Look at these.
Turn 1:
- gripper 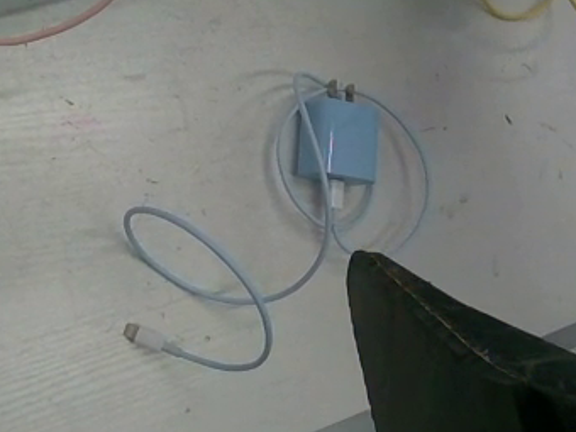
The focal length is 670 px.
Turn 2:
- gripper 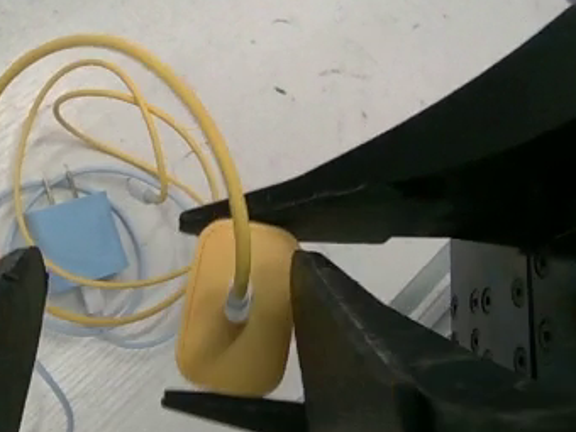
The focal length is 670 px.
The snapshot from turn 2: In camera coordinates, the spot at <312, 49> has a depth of 43 cm.
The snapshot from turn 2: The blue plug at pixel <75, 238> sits 32 cm from the camera.
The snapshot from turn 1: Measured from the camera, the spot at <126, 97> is 33 cm away.
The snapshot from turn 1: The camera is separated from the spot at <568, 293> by 51 cm.
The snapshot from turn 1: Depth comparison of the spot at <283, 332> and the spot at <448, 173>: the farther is the spot at <448, 173>.
